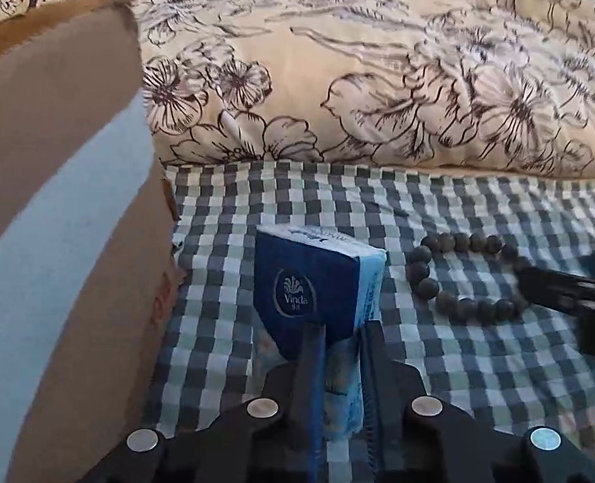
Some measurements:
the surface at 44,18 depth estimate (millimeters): 115
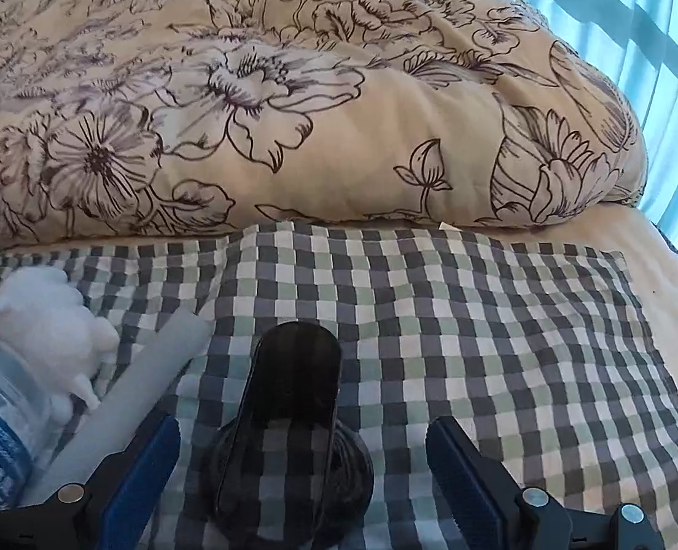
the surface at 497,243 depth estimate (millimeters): 214
